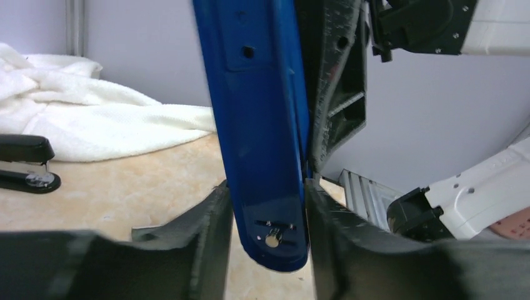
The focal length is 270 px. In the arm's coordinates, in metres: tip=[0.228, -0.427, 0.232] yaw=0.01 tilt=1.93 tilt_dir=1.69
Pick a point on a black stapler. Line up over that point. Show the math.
Black stapler: pixel (26, 151)
Spot straight below the gripper: below the picture
Error right in the picture ≈ -0.253 m
Error up in the picture ≈ 0.153 m
Picture right, in the arm's axes = (cos(yaw), sin(yaw)) = (cos(0.01), sin(0.01)) = (1.000, 0.010)
Picture up, in the arm's axes = (-sin(yaw), cos(yaw)) = (-0.010, 1.000)
Move = error right * picture right + error up * picture up = -0.253 * (1.000, 0.010) + 0.153 * (-0.010, 1.000) = (-0.255, 0.150) m
New position = tip + move = (0.228, -0.427) + (-0.255, 0.150) = (-0.027, -0.277) m
Distance to move = sqrt((-0.255)^2 + 0.150^2) = 0.296 m
Lined up to begin with (within 0.02 m)? 0.296 >= 0.02, so no
